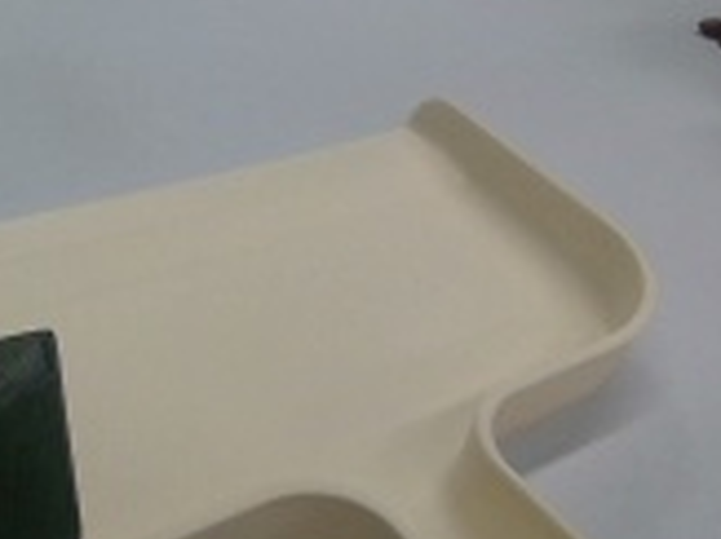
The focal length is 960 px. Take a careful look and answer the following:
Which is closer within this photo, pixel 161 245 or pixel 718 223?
pixel 161 245

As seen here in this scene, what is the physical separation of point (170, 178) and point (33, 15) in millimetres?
91

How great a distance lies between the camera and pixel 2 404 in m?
0.08

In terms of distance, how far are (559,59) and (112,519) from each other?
0.24 metres

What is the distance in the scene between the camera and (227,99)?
0.28 m

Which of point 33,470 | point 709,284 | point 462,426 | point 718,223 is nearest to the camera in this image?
point 33,470

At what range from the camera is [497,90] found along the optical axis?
1.018 feet

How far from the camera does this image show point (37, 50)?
0.28 meters

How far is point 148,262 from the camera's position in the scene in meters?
0.21

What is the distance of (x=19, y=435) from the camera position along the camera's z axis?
8.0cm

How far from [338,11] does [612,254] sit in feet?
0.52

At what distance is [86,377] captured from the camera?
0.599 ft

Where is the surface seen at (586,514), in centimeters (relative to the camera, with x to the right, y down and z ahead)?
(4.3, 4.6, 17.6)

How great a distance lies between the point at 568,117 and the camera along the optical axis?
30.4cm

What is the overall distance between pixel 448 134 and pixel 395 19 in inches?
3.91

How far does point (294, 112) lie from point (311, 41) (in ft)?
0.15

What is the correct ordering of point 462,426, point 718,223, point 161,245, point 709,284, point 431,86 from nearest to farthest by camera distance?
point 462,426, point 161,245, point 709,284, point 718,223, point 431,86

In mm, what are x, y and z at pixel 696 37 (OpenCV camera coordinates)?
(133, -91, 376)

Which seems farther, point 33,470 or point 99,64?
point 99,64

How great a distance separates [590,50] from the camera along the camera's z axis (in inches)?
13.72

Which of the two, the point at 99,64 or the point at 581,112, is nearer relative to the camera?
the point at 99,64

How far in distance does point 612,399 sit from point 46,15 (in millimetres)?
202

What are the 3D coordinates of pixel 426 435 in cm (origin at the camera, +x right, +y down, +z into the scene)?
(1.3, 3.2, 18.4)
